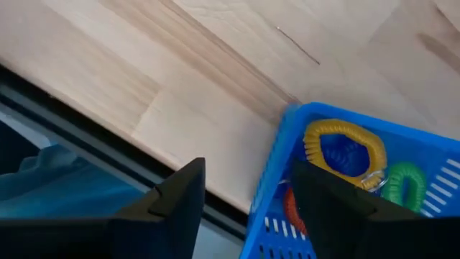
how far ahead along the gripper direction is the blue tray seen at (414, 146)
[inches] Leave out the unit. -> 2.4
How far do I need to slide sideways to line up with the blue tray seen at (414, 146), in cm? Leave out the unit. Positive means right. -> 12.6
